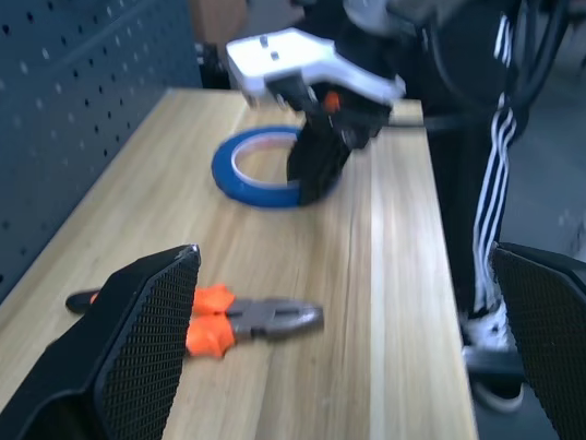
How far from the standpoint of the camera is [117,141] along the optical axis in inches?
16.74

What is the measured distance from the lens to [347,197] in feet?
1.118

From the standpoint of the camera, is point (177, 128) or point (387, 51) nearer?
point (387, 51)

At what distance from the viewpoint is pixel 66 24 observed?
0.331m

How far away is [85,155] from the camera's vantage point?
0.379 metres

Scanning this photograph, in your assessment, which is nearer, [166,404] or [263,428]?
[166,404]

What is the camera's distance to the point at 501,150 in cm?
73.5

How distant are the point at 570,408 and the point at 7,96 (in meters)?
0.338

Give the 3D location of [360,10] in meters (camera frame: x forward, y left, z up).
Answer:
(0.262, -0.042, 0.131)

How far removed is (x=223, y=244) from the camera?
0.307 meters

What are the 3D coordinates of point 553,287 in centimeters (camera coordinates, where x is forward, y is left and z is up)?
(7.7, -4.8, -1.3)

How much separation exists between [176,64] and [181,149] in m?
0.194

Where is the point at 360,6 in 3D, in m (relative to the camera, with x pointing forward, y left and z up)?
(0.261, -0.042, 0.133)

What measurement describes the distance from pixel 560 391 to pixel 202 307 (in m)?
0.206

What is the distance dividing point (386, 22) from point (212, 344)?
0.219 m

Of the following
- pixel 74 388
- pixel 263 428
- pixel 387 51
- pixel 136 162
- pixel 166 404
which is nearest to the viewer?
pixel 74 388

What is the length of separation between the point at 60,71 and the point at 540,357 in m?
0.369

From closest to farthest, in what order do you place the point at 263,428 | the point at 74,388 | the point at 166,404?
the point at 74,388 < the point at 166,404 < the point at 263,428

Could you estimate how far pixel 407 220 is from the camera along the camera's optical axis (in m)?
0.319

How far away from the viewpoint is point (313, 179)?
0.328 m

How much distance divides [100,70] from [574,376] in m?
0.420

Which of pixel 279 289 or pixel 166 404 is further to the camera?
pixel 279 289

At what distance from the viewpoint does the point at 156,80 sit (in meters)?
0.494
